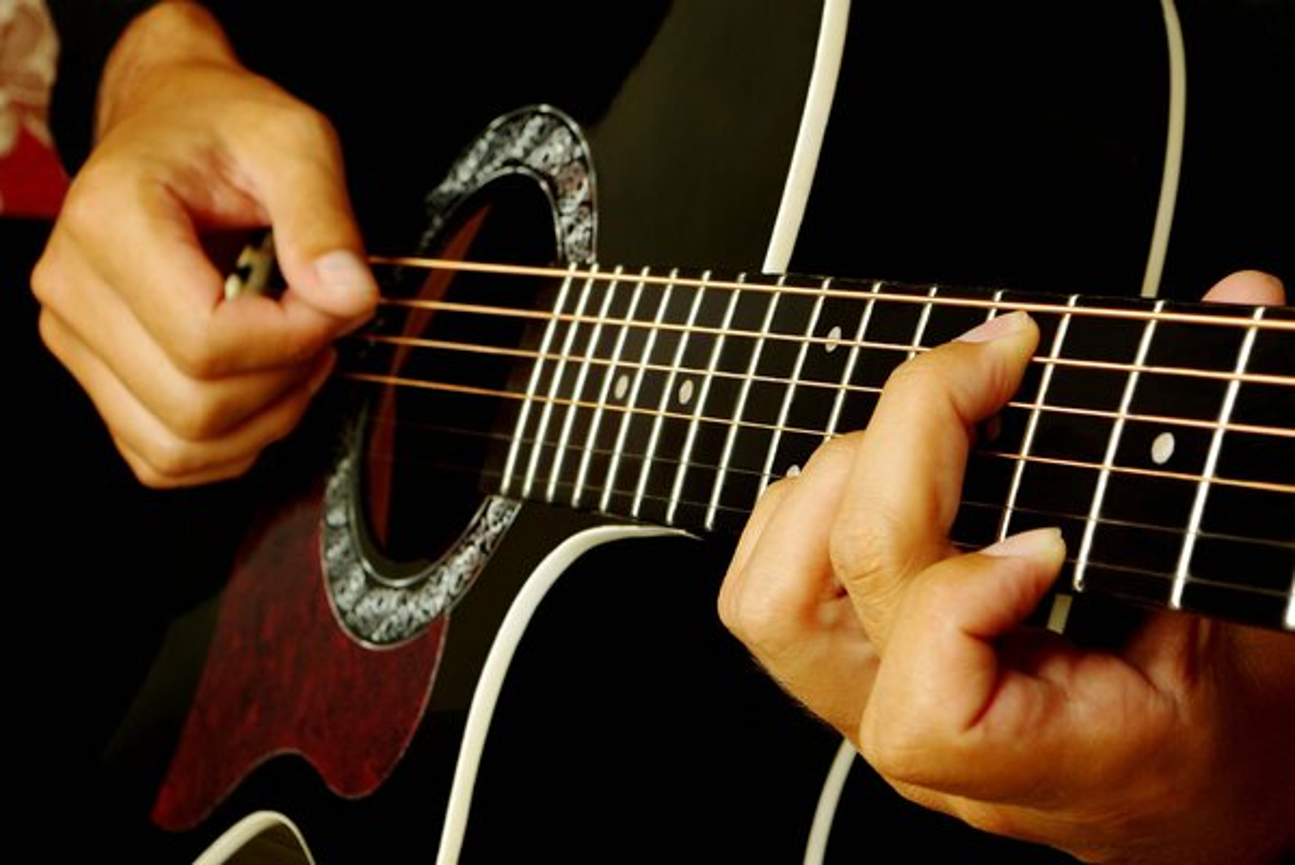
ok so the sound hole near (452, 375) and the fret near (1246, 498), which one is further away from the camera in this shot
the sound hole

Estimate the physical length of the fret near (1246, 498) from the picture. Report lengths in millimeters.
46 mm

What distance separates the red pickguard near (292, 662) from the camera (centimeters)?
45.7 cm

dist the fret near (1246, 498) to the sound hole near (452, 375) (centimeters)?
21.2 cm

